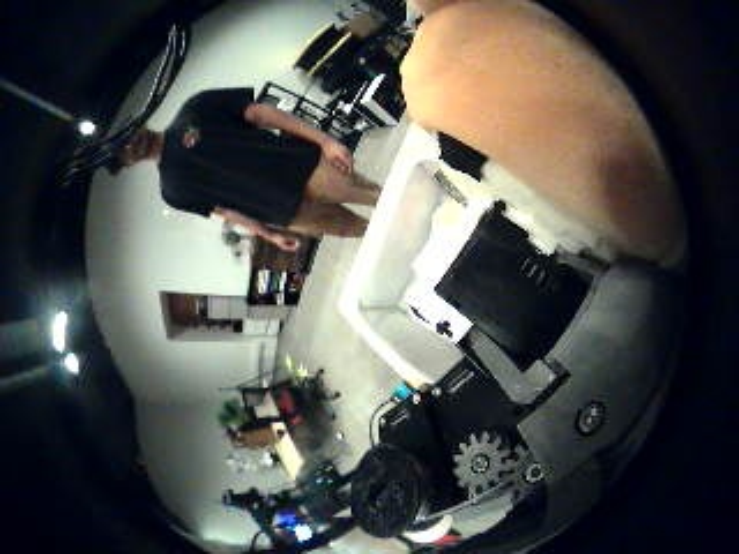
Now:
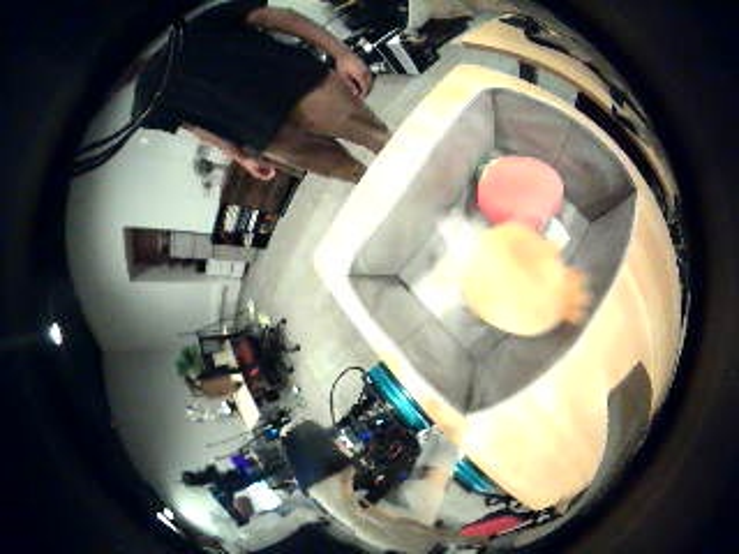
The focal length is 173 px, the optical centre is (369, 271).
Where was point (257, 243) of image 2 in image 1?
[289, 301]
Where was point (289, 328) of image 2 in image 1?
[328, 377]
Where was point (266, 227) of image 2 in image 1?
[295, 286]
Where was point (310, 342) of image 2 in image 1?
[349, 388]
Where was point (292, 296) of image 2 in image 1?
[327, 347]
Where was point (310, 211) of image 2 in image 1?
[332, 267]
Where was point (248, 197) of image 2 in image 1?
[276, 262]
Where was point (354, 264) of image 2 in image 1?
[361, 299]
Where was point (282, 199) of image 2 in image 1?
[306, 258]
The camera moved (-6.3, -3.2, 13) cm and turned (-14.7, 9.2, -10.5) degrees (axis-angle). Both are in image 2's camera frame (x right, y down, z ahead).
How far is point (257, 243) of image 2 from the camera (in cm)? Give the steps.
Match in image 1: (289, 301)
Lens distortion: too large to triangulate
Estimated depth ≈ 227.0 cm
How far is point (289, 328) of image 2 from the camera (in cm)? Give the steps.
Match in image 1: (328, 377)
Lens distortion: too large to triangulate
Estimated depth ≈ 196.3 cm
